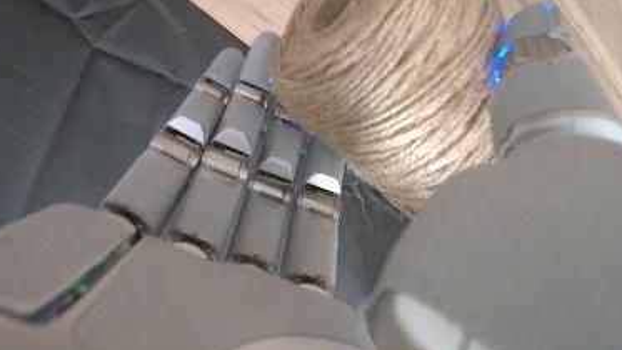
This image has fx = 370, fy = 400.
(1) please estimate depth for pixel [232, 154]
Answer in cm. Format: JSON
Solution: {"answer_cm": 11}
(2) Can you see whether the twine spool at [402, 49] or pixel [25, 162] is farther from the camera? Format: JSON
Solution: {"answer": "pixel [25, 162]"}
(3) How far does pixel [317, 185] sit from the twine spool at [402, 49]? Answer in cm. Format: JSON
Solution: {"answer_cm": 5}
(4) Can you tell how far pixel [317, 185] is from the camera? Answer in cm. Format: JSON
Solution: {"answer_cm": 12}
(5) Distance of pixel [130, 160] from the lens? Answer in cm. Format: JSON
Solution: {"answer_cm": 43}
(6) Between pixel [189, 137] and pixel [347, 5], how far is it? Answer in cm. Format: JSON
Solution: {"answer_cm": 6}
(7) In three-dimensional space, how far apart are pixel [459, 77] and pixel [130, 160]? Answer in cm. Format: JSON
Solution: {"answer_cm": 42}
